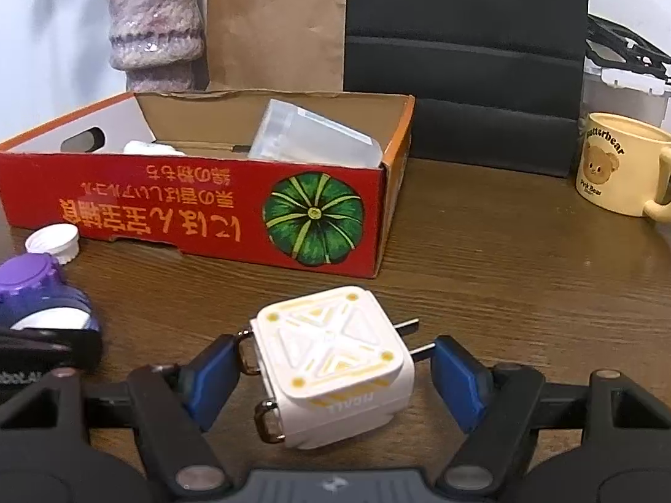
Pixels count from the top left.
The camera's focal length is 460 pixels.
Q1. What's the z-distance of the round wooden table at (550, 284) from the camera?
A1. about 26.9 centimeters

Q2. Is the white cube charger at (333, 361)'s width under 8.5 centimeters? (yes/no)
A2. yes

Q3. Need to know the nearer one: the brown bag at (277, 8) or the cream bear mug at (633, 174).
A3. the cream bear mug

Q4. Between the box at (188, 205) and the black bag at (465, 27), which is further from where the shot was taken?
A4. the black bag

